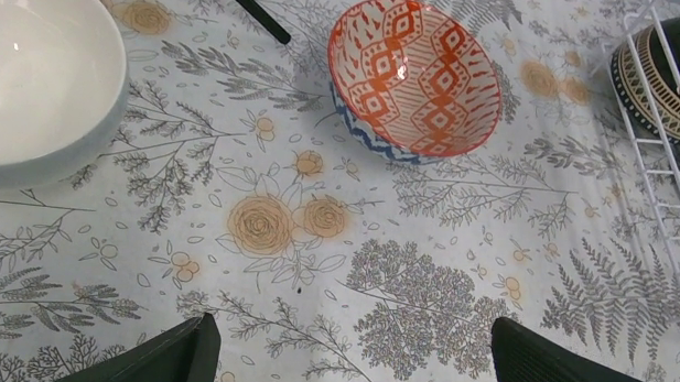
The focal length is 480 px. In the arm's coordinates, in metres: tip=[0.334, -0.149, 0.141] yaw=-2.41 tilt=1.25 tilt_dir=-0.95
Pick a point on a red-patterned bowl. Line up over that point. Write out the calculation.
Red-patterned bowl: at (412, 73)
Where the gripper would land: (275, 373)
Error right in the image: about 0.081 m
Error up in the image: about 0.215 m
Image right, in the arm's axes = (cos(yaw), sin(yaw)) = (cos(-2.41), sin(-2.41)) = (-0.744, -0.668)
Image up, in the arm's axes = (-sin(yaw), cos(yaw)) = (0.668, -0.744)
Move = error right * image right + error up * image up = 0.081 * (-0.744, -0.668) + 0.215 * (0.668, -0.744) = (0.083, -0.214) m
Target = tip + move = (0.334, -0.149) + (0.083, -0.214) = (0.417, -0.363) m
Length of the move = sqrt(0.083^2 + (-0.214)^2) = 0.230 m
Lined up before the move (within 0.02 m)? 0.230 >= 0.02, so no
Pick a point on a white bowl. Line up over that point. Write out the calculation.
White bowl: at (10, 80)
Where the gripper would land: (275, 373)
Error right in the image: about -0.155 m
Error up in the image: about 0.142 m
Image right, in the arm's axes = (cos(yaw), sin(yaw)) = (cos(-2.41), sin(-2.41)) = (-0.744, -0.668)
Image up, in the arm's axes = (-sin(yaw), cos(yaw)) = (0.668, -0.744)
Move = error right * image right + error up * image up = -0.155 * (-0.744, -0.668) + 0.142 * (0.668, -0.744) = (0.210, -0.002) m
Target = tip + move = (0.334, -0.149) + (0.210, -0.002) = (0.544, -0.151) m
Length of the move = sqrt(0.210^2 + (-0.002)^2) = 0.210 m
Lined up before the move (within 0.02 m)? 0.210 >= 0.02, so no
